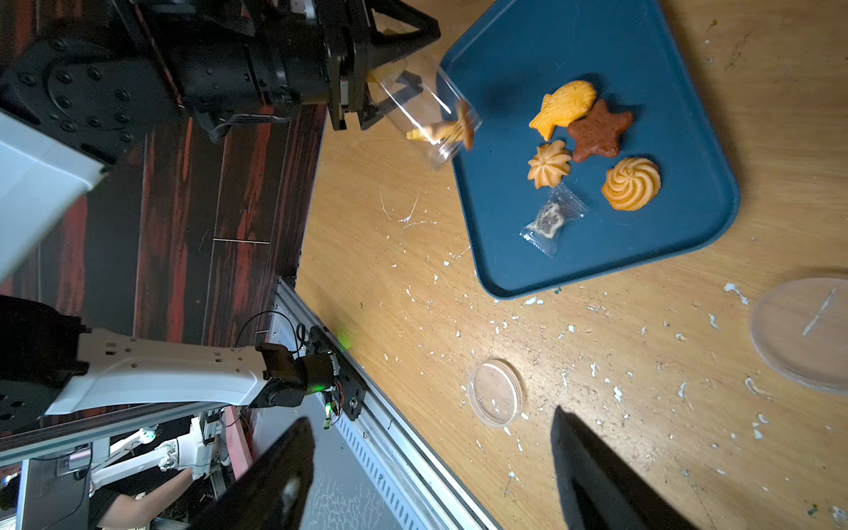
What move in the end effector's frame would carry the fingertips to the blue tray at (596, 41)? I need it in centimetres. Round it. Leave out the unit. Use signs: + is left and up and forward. (-15, 14, 27)
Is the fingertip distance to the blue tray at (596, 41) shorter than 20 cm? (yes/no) No.
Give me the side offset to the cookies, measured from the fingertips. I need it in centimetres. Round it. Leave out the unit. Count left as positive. -14
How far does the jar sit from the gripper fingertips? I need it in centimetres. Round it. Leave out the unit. 25
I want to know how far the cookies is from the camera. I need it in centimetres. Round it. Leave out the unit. 26
